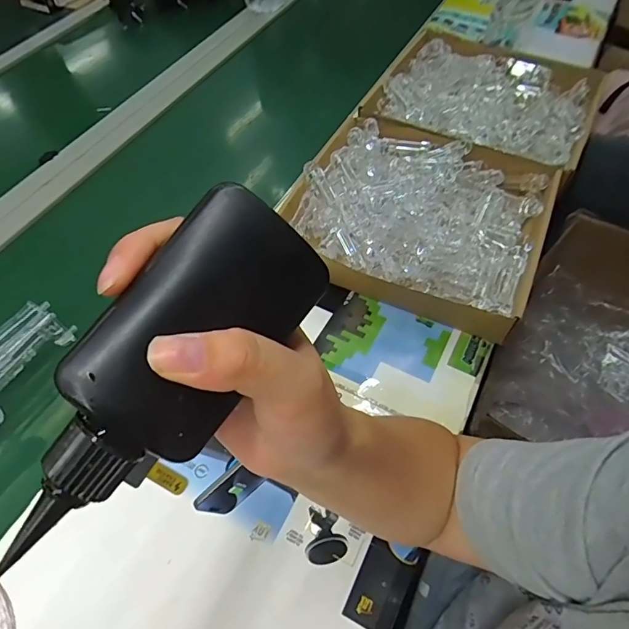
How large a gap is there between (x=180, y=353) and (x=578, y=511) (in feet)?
0.788

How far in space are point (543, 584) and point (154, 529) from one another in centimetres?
31.8

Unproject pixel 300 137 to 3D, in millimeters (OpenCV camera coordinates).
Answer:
(-38, -470, 1217)

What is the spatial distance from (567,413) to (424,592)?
40.8 centimetres

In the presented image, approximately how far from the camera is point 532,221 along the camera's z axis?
59.7 cm

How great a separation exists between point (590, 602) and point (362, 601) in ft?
0.621

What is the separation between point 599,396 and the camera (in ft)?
2.235

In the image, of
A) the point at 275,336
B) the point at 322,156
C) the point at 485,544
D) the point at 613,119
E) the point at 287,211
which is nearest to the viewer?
the point at 275,336

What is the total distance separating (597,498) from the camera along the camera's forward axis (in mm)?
248

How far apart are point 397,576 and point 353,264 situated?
1.051ft

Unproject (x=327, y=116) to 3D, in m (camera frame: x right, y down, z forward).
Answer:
(0.034, -0.515, 1.190)

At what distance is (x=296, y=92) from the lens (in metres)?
1.173

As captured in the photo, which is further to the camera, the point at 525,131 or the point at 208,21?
the point at 208,21

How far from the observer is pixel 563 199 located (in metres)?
0.737

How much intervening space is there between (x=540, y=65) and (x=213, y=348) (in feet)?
2.966

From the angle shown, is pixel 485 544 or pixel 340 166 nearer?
pixel 485 544

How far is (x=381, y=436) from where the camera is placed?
261 millimetres

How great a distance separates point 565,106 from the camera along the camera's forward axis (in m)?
0.691

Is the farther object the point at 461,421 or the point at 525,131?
the point at 525,131

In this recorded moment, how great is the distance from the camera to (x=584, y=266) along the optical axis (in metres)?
0.846

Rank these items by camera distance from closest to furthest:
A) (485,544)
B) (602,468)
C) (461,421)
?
(602,468) < (485,544) < (461,421)

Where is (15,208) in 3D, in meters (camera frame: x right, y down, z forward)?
(-0.449, -0.159, 0.688)

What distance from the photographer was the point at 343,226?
55.3 centimetres
